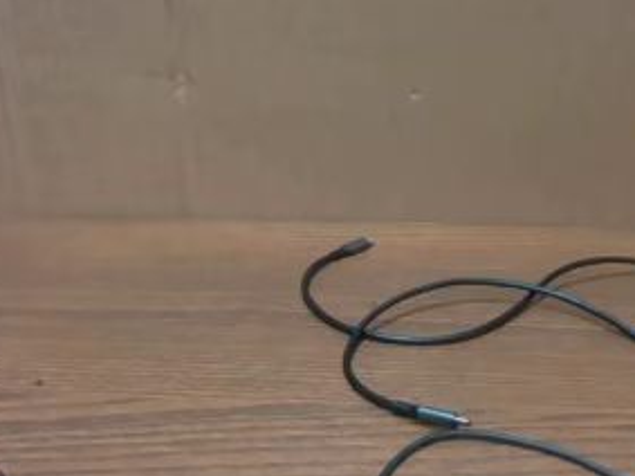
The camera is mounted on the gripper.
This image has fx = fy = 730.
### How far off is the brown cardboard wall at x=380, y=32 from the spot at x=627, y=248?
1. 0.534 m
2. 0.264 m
2

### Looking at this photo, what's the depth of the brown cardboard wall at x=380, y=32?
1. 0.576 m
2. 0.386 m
1

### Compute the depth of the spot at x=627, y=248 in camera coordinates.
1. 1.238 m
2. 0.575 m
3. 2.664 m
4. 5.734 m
2

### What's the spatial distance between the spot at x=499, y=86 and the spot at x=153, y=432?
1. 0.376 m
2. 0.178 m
1

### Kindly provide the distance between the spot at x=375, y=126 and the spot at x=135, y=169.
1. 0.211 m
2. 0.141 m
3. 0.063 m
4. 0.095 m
1

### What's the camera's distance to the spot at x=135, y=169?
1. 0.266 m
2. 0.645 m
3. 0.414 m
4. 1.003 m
2

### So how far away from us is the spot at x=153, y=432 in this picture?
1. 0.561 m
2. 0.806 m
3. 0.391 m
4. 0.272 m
3

